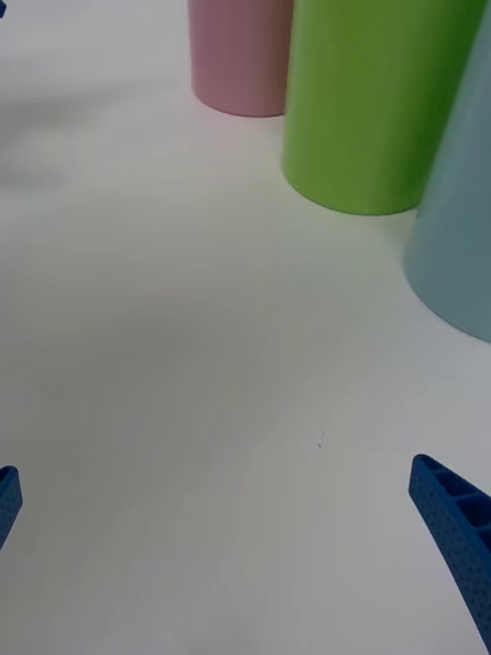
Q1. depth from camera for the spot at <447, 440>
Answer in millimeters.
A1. 340 millimeters.

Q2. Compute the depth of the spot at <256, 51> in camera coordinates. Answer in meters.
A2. 0.529 meters.

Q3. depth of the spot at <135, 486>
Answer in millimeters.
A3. 310 millimeters.

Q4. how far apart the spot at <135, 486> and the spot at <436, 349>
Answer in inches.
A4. 9.0 inches.

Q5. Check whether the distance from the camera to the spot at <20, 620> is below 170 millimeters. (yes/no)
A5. No.

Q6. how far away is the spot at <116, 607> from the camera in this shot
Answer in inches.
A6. 10.6 inches.

